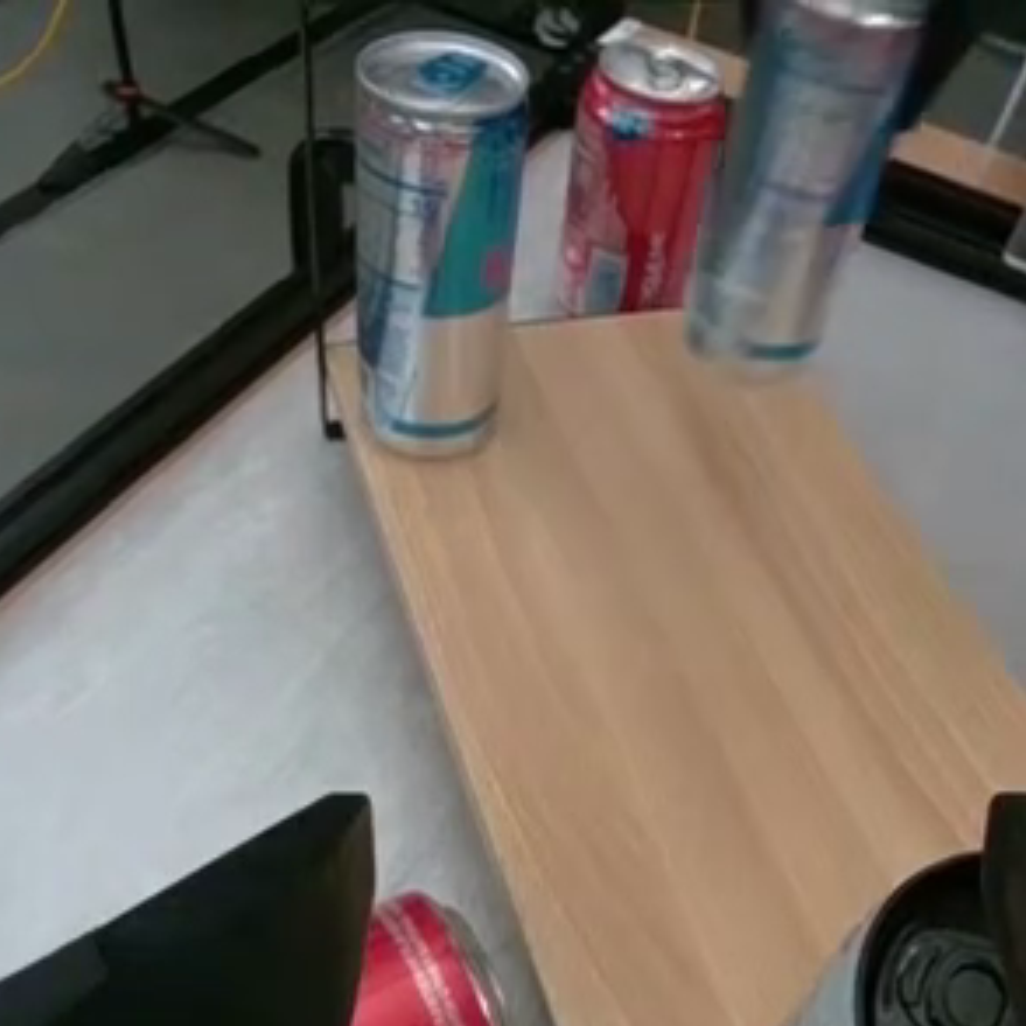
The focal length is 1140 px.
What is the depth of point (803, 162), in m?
0.349
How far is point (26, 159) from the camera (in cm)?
213.4
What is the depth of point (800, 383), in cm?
48.9
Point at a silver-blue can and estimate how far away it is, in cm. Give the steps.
Position in the image: (435, 82)
Opposite edges: (358, 243), (513, 243)
Apparent size = 513 - 358 = 155 px
Physical size ≈ 4.9 cm
Depth = focal length * physical size / apparent size = 1140 * 4.9 / 155 = 36.0 cm
